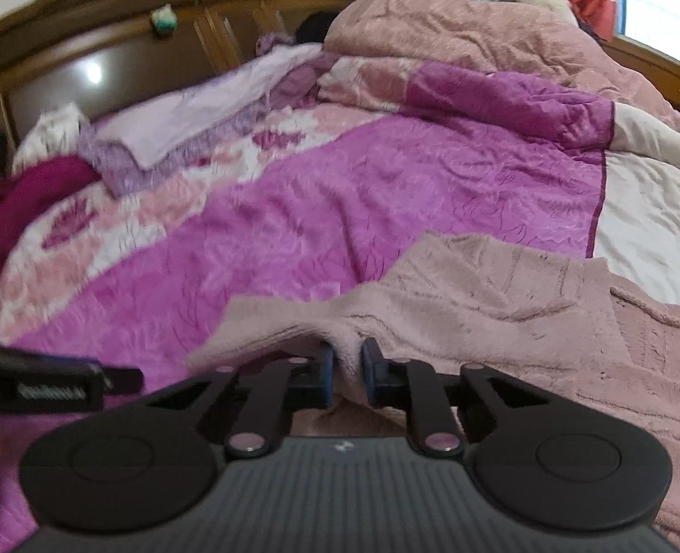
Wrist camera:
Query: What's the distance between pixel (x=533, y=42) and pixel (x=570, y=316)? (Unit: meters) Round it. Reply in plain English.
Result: The distance is about 0.84 meters.
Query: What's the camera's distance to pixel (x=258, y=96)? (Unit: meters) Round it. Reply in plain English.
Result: The camera is 0.61 meters from pixel (x=258, y=96).
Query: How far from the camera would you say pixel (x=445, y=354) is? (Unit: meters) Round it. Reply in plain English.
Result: Close to 0.18 meters.
